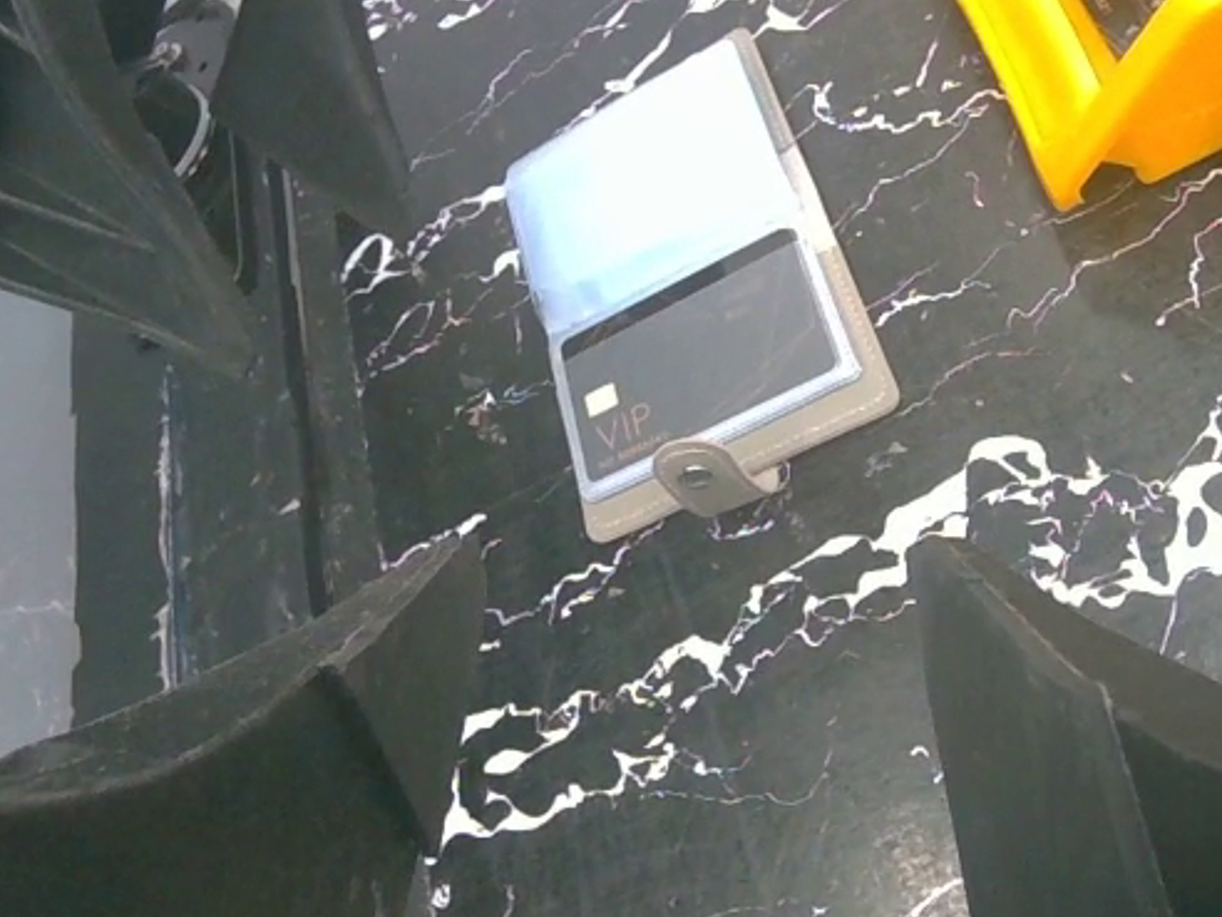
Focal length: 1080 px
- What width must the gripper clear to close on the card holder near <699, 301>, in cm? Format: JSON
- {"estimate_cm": 10.0}
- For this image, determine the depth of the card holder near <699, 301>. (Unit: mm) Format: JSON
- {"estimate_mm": 338}
